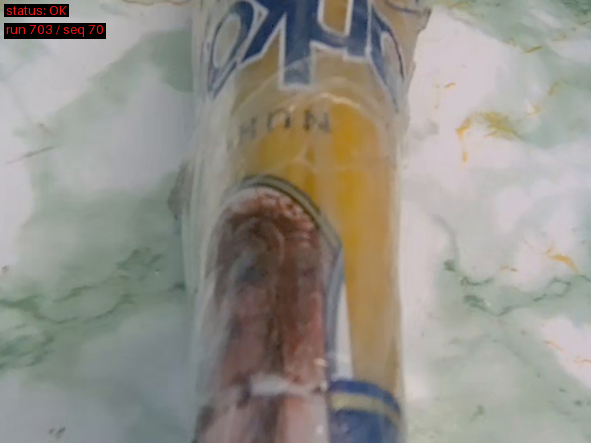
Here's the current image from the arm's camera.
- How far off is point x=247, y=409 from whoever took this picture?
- 0.065 m
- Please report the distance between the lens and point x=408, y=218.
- 0.154 m
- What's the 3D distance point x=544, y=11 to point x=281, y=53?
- 0.142 m
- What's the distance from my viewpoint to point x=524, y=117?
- 0.178 m
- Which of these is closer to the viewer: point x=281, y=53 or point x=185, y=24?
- point x=281, y=53
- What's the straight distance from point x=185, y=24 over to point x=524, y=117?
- 0.103 m
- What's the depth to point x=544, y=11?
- 0.197 m
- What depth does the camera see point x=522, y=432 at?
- 0.143 m
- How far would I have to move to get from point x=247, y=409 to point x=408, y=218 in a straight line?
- 0.098 m
